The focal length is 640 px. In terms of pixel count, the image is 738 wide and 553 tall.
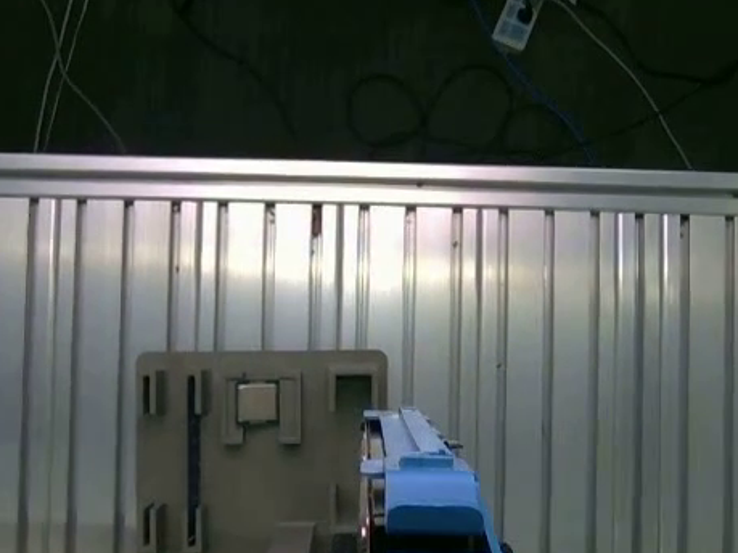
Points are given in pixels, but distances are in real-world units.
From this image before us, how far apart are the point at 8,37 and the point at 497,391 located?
1.41 m

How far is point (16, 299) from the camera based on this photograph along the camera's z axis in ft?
1.75

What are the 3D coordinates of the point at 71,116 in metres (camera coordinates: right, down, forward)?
(-0.642, -0.344, 1.404)

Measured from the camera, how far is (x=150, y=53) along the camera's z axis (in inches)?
55.88

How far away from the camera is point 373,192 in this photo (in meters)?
0.55

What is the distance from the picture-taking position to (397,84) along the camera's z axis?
1419 millimetres

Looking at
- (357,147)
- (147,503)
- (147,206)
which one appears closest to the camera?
(147,503)

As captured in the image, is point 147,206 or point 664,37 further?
point 664,37

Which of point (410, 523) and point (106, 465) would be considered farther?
point (106, 465)

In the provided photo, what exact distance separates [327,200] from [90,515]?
1.082 feet

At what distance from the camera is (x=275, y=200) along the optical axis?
549 mm

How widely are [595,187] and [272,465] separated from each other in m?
0.36

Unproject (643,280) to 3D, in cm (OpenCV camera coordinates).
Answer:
(23.8, 0.4, 54.9)

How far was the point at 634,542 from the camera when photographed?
52.2cm

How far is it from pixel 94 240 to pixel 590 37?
126.5 cm

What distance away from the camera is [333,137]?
140.3 cm

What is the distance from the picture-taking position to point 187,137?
1397mm

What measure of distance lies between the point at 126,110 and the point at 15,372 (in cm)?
100.6

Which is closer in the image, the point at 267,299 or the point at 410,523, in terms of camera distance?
the point at 410,523

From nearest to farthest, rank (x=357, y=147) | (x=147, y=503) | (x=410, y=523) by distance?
(x=410, y=523), (x=147, y=503), (x=357, y=147)

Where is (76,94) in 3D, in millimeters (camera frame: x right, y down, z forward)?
(-633, -394, 1411)

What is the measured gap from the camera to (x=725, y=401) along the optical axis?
1.765 feet

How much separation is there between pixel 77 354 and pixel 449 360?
1.025 feet
